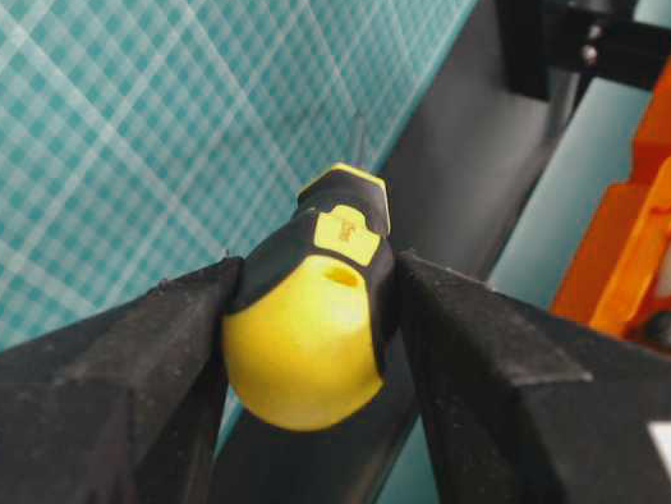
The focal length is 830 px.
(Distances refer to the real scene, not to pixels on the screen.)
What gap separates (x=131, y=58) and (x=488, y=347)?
0.617 feet

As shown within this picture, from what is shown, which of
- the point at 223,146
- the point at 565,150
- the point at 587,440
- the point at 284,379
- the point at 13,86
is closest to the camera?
the point at 587,440

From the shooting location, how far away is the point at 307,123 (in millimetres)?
361

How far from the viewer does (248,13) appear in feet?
0.98

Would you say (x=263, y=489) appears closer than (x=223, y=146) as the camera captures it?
No

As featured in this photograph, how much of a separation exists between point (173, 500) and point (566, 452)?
0.06 metres

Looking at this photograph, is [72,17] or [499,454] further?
[72,17]

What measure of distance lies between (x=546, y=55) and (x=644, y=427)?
48.0 cm

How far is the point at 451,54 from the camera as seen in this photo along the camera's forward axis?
1.520ft

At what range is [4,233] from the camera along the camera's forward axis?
241mm

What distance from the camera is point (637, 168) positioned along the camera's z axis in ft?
1.28

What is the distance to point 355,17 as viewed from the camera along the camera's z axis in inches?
14.22

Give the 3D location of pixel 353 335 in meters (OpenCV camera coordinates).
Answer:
(0.003, 0.013, 0.126)

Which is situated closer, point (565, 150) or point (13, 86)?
point (13, 86)

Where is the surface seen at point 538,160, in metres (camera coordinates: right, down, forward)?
(0.169, -0.076, 0.697)

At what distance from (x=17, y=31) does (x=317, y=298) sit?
0.14 meters

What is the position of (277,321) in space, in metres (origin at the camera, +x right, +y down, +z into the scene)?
(-0.009, 0.010, 0.124)

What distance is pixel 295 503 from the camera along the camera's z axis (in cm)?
51.6

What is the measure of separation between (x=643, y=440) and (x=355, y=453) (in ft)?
1.65

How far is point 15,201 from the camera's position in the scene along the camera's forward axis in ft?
0.79

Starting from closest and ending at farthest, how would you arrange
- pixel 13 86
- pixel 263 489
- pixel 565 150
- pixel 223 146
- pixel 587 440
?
pixel 587 440 → pixel 13 86 → pixel 223 146 → pixel 263 489 → pixel 565 150

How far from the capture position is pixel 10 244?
9.63 inches

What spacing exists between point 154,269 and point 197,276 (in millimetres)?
184
